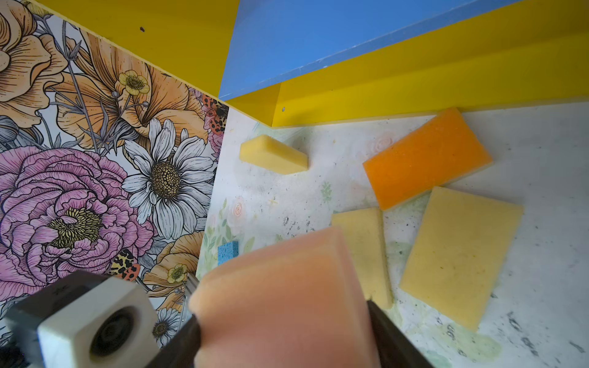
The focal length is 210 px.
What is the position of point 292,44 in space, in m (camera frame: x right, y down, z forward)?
(0.005, -0.166, 0.243)

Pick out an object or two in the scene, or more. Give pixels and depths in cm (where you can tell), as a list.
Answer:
- peach-pink sponge [280, 287]
- orange sponge [427, 155]: 23.9 cm

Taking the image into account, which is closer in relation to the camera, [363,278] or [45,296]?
[45,296]

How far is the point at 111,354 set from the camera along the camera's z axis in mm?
100

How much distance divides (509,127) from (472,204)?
0.084m

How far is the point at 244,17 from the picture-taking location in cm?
35.7

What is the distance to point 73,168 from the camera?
0.495 metres

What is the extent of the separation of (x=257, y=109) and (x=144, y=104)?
0.363 metres

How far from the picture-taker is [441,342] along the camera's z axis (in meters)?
0.222

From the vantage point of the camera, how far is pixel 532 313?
0.181 metres

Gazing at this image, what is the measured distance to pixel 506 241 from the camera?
18.5cm

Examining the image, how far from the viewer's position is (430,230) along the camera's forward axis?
0.750 feet

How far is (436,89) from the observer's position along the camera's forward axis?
25.1 centimetres

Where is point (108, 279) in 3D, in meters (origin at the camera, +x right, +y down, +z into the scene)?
(-0.094, 0.041, 0.107)

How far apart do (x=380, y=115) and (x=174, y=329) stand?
84.0 cm

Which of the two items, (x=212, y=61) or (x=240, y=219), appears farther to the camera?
(x=240, y=219)

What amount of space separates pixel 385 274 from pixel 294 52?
0.895ft
